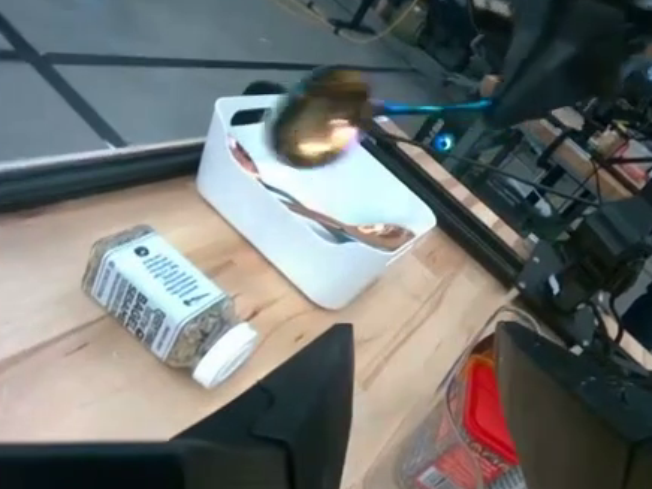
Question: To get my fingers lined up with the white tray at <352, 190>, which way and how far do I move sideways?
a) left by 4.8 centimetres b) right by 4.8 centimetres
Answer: a

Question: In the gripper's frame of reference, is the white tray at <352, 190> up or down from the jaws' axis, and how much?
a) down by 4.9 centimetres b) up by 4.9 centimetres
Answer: a

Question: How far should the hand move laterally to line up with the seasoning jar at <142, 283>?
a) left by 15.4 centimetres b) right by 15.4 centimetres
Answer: a

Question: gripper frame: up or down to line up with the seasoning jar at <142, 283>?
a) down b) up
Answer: a

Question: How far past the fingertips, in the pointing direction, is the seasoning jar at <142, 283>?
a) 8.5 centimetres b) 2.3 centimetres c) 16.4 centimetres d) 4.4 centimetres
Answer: c

